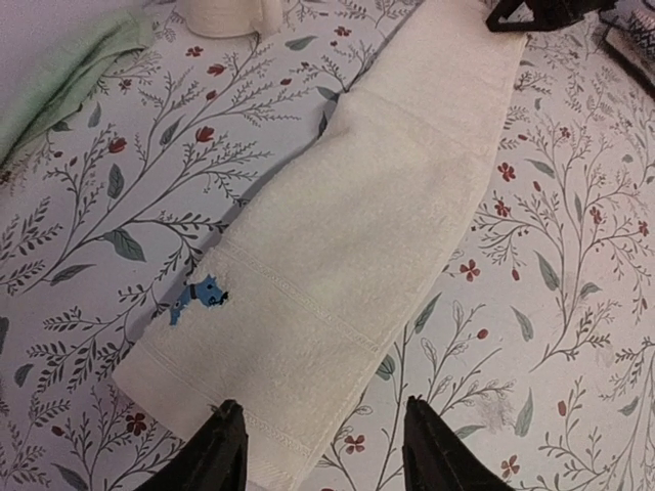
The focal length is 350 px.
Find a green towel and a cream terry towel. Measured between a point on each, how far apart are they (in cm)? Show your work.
Green towel: pixel (67, 74), depth ≈ 23.8 cm
Cream terry towel: pixel (340, 248), depth ≈ 21.0 cm
Offset in the image plane ≈ 29.6 cm
Depth offset = 23.8 − 21.0 = 2.8 cm
Total distance = √(offset in the image plane² + depth offset²) = √(29.6² + 2.8²) = 29.7 cm
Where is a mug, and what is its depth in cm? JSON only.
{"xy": [210, 17], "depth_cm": 26.0}
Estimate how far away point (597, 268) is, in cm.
21.8
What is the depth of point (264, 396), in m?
0.172
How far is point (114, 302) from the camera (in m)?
0.191
